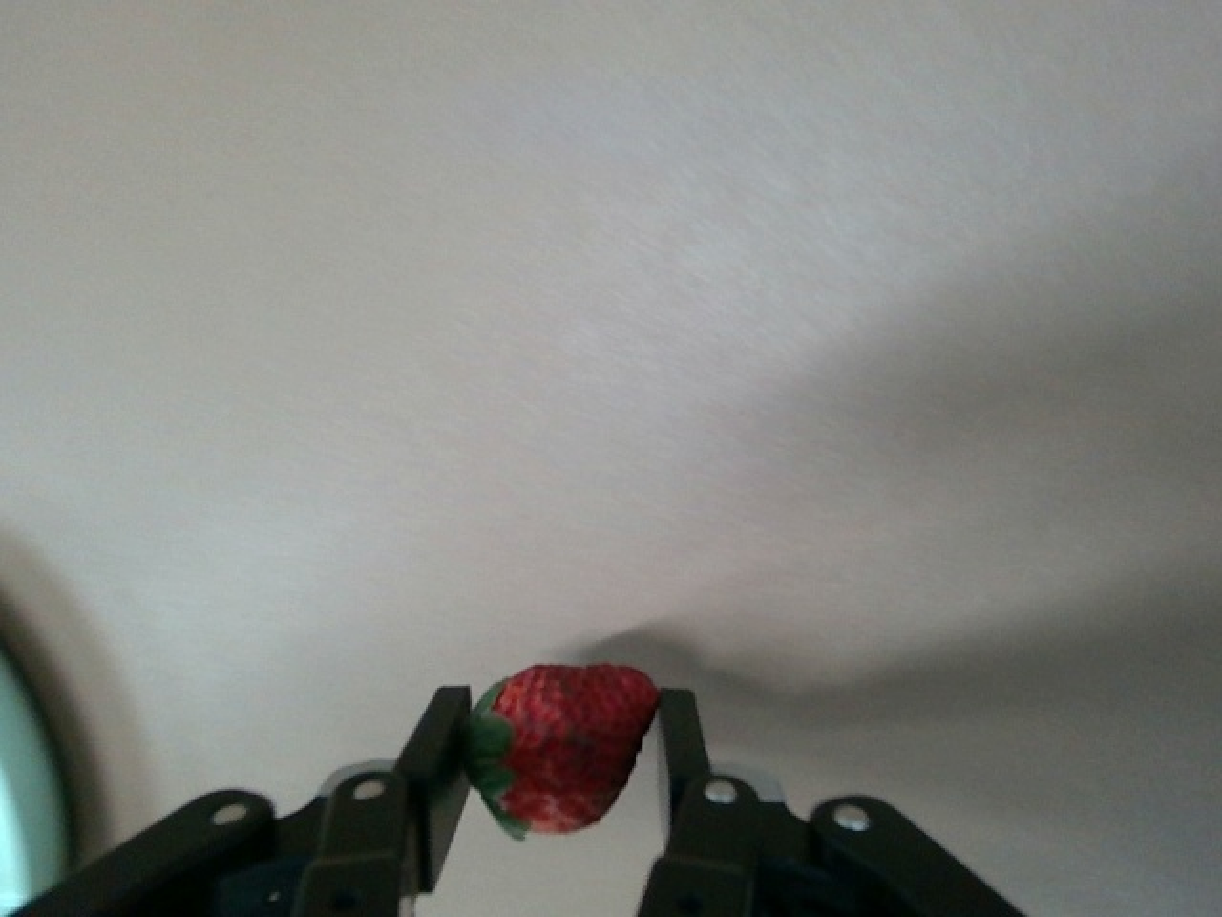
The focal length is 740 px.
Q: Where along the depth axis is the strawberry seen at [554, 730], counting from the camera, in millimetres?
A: Its depth is about 137 millimetres.
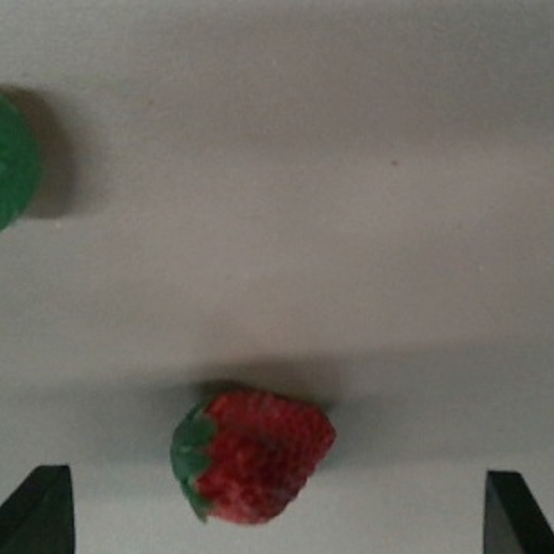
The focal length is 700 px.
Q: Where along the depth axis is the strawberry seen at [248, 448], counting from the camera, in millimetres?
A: Its depth is about 163 millimetres.
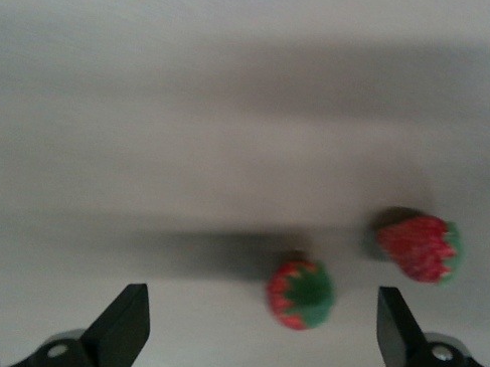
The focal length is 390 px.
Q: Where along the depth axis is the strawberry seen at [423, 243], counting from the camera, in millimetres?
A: Its depth is about 165 millimetres.
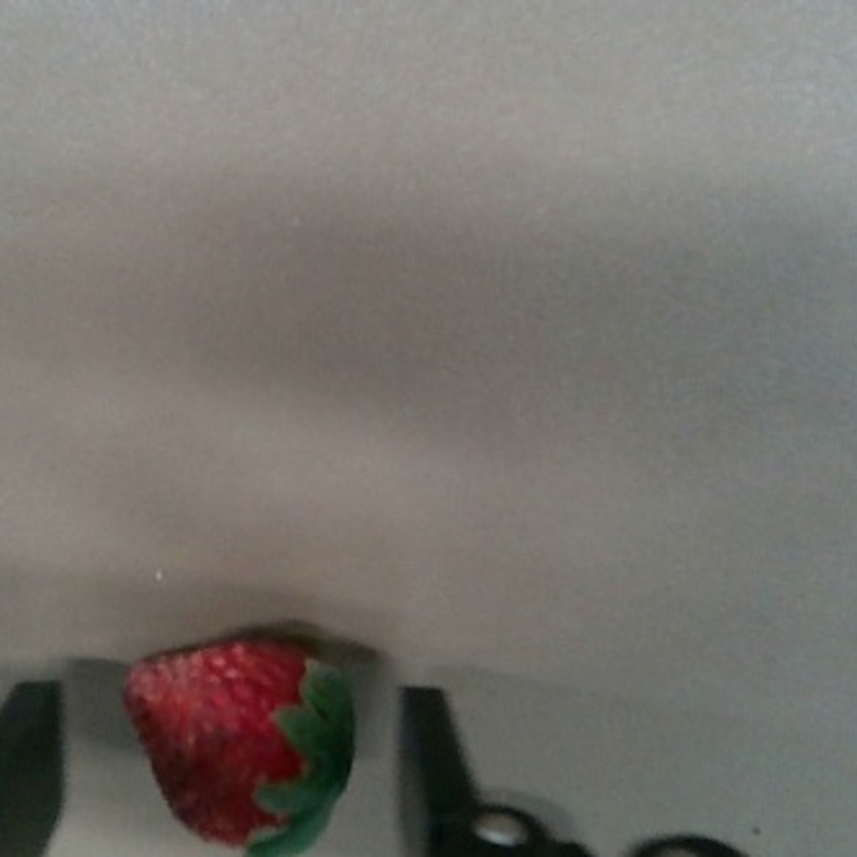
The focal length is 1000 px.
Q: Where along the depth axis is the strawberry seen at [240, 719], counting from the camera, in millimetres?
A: Its depth is about 138 millimetres.
